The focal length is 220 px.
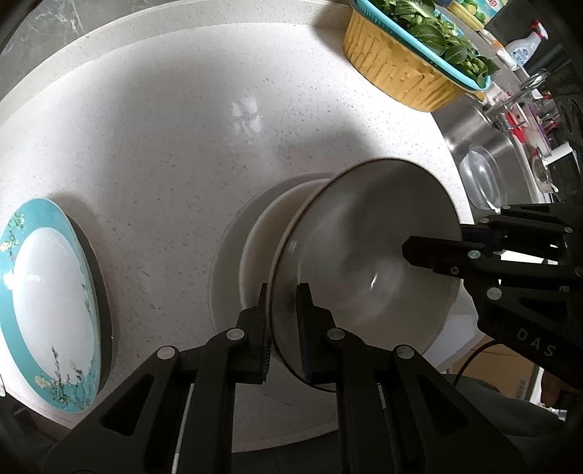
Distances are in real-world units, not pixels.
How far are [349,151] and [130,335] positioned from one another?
0.266 meters

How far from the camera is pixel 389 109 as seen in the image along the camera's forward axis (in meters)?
0.238

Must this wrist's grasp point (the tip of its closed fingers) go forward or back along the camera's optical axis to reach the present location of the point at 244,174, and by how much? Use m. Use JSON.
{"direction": "forward", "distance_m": 0.056}

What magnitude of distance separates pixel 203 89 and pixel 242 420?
0.336m

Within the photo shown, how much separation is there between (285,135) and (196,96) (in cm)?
11.1

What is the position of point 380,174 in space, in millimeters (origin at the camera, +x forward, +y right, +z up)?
(108, 49, 34)

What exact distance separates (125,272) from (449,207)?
242 mm

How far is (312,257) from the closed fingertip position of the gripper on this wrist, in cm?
3.0

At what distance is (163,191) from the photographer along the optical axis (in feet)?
0.564

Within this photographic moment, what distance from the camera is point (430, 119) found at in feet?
0.835

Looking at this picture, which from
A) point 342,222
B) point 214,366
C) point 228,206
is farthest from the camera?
point 228,206

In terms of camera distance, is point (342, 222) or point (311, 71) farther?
point (311, 71)

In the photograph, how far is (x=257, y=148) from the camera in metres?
0.193

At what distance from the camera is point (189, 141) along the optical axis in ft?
0.606

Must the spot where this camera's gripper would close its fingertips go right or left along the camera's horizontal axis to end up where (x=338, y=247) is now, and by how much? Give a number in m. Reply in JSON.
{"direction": "right", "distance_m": 0.032}

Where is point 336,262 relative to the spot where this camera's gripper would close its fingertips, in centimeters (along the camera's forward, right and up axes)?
(0.5, 3.1, 2.1)

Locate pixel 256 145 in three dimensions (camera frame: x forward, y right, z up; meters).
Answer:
(0.194, -0.027, 0.087)

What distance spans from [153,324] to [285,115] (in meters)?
0.229

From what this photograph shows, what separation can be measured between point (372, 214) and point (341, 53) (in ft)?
0.990

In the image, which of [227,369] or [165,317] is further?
[165,317]

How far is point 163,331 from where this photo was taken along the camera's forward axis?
6.06 inches

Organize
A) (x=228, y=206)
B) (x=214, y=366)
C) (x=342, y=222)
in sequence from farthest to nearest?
(x=228, y=206) > (x=342, y=222) > (x=214, y=366)

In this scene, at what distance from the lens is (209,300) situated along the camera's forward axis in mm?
163

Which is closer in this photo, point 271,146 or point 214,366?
point 214,366

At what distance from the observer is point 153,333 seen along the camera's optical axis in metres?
0.152

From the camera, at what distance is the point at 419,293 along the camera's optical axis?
128mm

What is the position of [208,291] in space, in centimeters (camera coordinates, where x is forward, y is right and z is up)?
(16.5, -5.9, -3.9)
